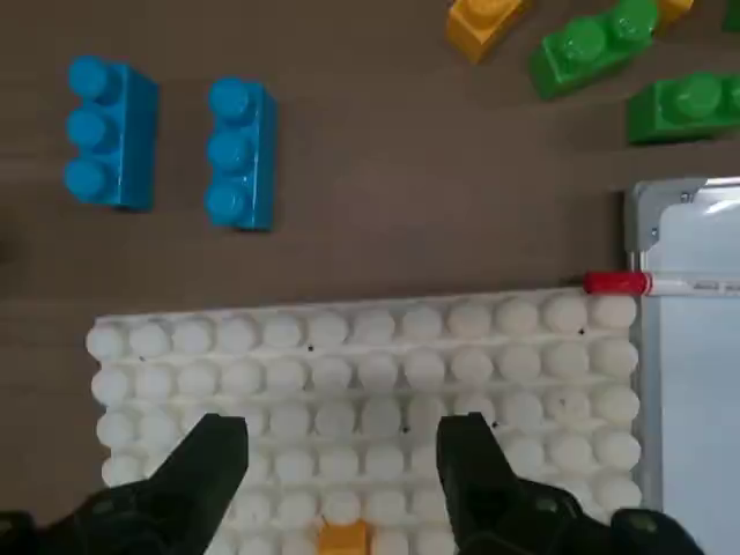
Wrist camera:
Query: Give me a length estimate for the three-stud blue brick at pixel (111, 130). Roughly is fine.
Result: approx. 9 centimetres
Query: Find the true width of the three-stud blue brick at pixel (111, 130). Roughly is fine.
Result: approx. 6 centimetres
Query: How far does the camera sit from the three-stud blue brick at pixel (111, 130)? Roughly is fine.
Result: approx. 29 centimetres
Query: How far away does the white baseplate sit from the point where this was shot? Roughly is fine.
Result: approx. 31 centimetres
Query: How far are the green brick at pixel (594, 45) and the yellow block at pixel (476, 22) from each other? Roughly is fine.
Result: approx. 7 centimetres
